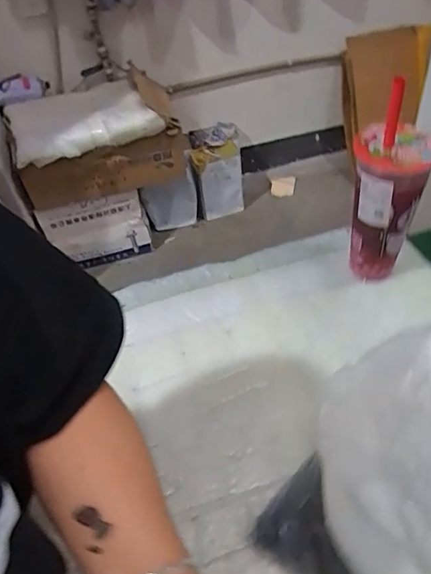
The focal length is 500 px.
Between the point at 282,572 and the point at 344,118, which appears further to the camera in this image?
the point at 344,118

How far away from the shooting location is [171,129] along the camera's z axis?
151.9 cm

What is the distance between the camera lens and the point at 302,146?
6.834ft

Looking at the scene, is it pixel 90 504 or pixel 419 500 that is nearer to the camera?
pixel 419 500

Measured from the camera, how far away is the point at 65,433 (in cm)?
32.7

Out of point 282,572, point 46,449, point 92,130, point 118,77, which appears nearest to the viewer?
point 46,449

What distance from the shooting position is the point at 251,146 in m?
2.09

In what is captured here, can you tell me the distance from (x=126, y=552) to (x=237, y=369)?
11.39 inches

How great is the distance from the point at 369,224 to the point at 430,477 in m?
0.37

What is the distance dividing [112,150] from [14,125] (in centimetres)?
29.6

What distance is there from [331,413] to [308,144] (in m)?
1.90

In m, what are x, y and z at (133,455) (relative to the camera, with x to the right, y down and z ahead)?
(-0.056, 0.116, 0.340)

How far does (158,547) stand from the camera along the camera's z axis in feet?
0.98

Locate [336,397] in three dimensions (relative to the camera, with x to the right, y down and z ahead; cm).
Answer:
(8.1, 7.3, 32.2)

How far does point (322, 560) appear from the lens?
37.9 centimetres

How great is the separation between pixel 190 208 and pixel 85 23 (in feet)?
2.23

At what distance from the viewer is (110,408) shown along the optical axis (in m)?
0.35

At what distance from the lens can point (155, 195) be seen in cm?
189.4

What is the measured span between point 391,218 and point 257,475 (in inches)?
12.18

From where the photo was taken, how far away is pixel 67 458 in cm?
31.8

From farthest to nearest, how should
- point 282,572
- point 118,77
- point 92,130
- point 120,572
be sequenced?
point 118,77
point 92,130
point 282,572
point 120,572

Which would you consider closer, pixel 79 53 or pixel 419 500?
pixel 419 500

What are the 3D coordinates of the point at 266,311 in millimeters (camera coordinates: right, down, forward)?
(64, 31, 618)
